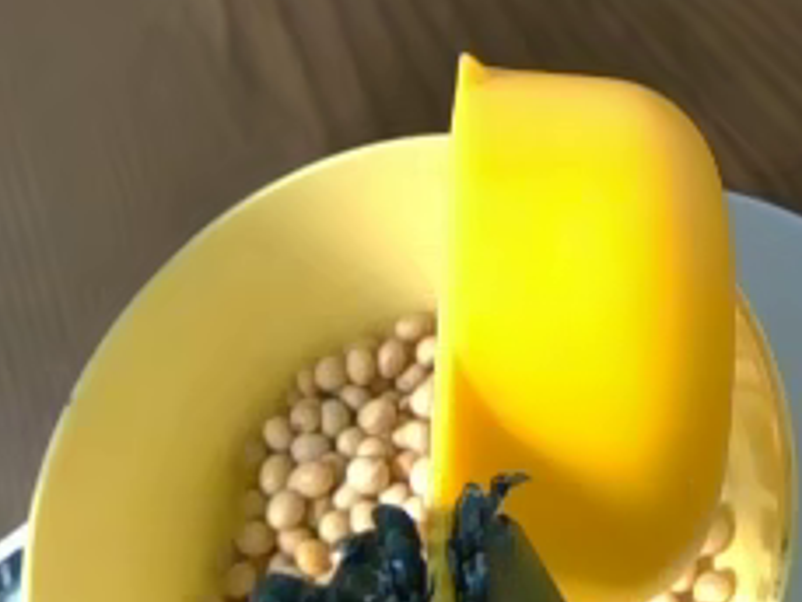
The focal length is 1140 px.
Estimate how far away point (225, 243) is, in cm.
20.5
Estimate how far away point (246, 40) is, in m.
0.358
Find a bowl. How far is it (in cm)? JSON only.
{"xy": [316, 264], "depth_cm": 21.3}
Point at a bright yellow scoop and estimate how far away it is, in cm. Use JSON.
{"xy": [590, 246], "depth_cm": 10.9}
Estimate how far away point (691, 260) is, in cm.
11.1
